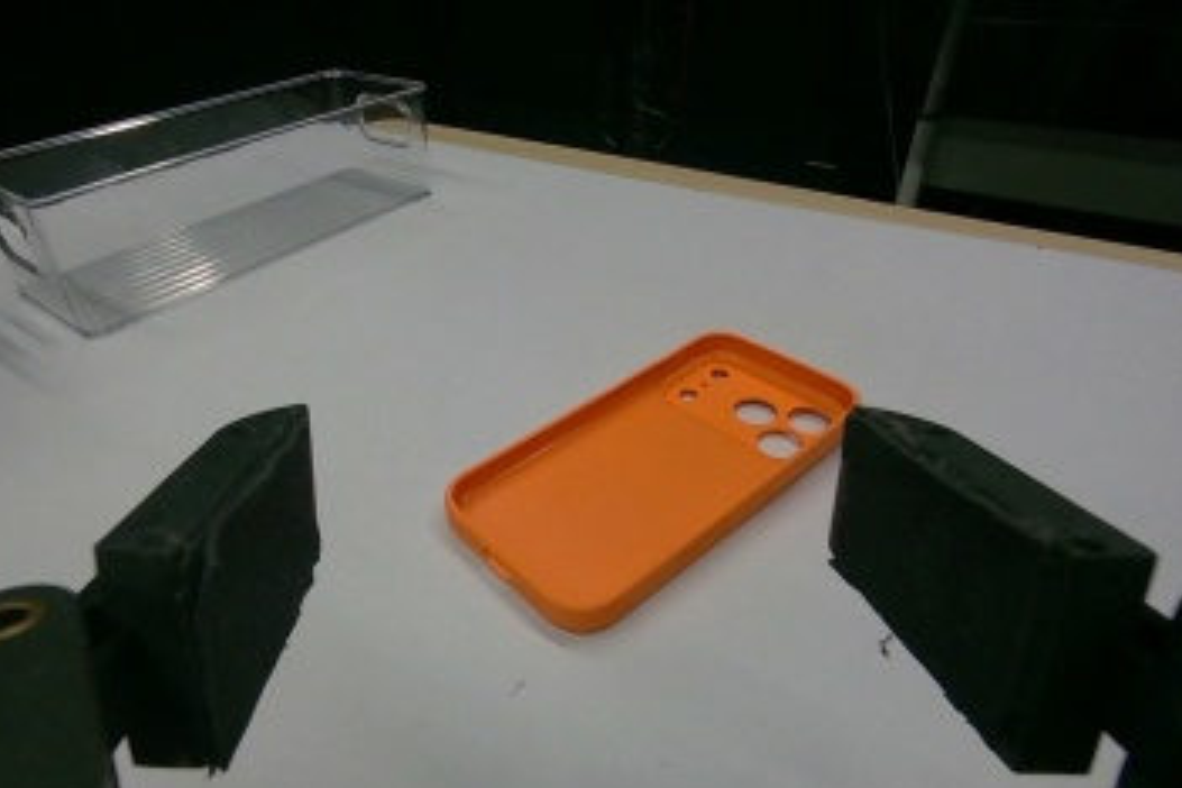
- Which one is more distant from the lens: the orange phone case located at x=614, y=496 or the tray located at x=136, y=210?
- the tray
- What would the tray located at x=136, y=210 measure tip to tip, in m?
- around 0.254 m
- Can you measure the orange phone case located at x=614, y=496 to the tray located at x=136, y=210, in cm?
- around 27.5 cm
